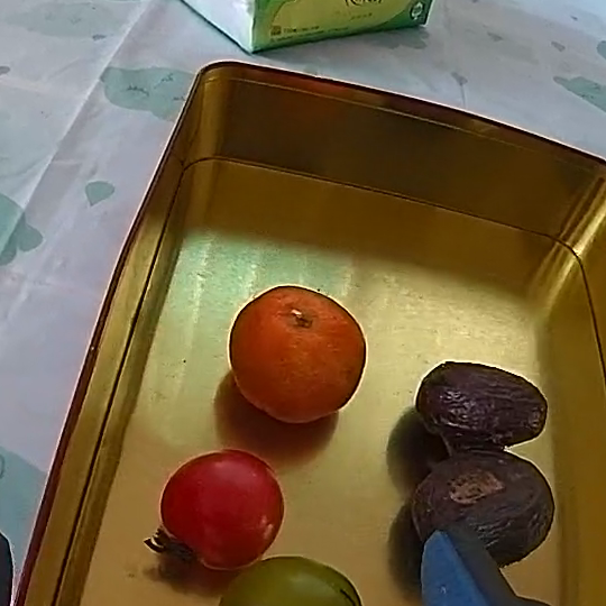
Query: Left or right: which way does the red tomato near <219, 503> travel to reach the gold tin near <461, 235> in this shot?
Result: right
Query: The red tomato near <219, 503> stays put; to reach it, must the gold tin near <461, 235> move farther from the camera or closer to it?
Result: closer
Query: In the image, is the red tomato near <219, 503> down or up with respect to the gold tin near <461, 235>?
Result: down
